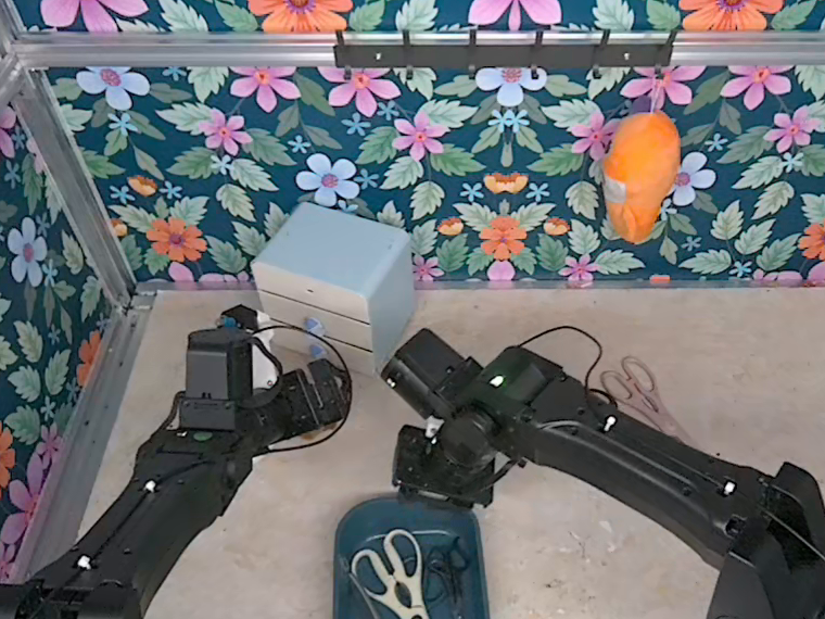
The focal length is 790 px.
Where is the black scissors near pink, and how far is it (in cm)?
(453, 558), 93.4 cm
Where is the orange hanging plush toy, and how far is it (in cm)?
(642, 176), 98.8 cm
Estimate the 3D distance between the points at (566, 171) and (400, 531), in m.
0.54
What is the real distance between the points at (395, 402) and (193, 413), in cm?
17.8
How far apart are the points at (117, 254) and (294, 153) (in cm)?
34.5
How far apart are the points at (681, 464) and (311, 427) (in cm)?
39.6
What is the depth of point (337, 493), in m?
1.01
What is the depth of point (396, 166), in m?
1.11
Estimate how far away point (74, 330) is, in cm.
115.3
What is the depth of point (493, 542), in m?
0.96
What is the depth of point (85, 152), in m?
1.09
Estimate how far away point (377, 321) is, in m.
1.03
